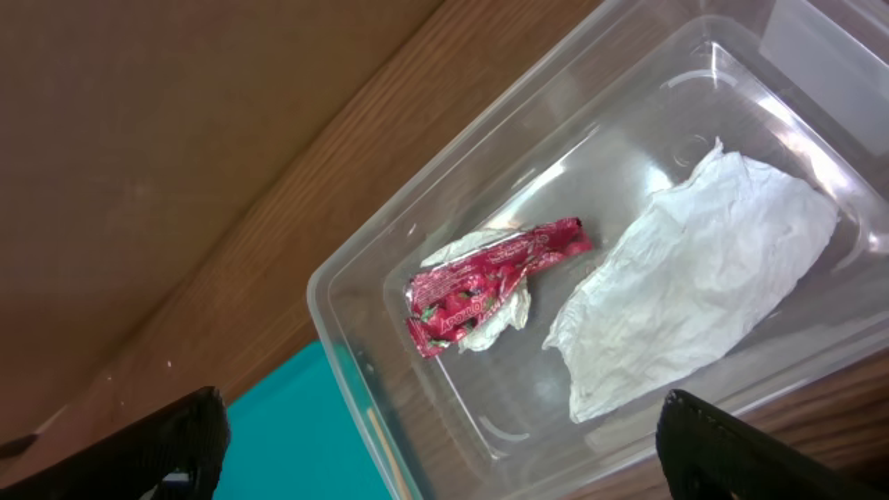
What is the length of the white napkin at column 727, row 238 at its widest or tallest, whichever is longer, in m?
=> 0.186 metres
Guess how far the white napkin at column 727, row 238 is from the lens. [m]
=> 0.263 metres
